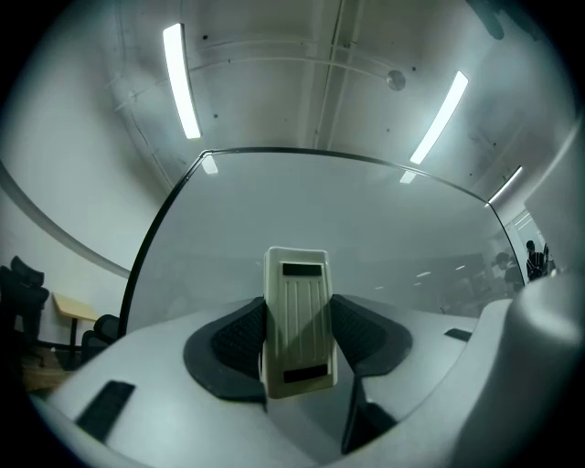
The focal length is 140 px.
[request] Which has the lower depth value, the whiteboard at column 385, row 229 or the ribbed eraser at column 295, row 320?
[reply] the ribbed eraser
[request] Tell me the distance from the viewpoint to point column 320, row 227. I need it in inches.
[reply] 7.7 inches
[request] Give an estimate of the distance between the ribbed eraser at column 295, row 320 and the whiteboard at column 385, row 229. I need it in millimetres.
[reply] 194 millimetres
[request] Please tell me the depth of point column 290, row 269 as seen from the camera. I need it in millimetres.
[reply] 101 millimetres
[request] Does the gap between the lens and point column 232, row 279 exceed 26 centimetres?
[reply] nope
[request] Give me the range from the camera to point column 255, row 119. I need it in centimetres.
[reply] 163.4 centimetres
